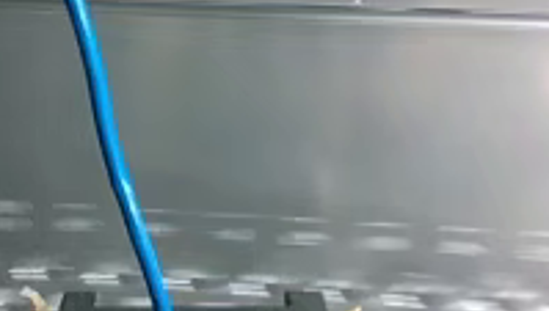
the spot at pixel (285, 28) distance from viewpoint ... 20.5 cm.
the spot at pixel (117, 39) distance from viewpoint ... 20.5 cm.
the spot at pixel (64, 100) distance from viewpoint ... 20.8 cm.
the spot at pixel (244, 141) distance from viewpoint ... 21.0 cm.
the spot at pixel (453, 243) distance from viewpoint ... 21.5 cm.
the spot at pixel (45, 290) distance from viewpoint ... 21.7 cm.
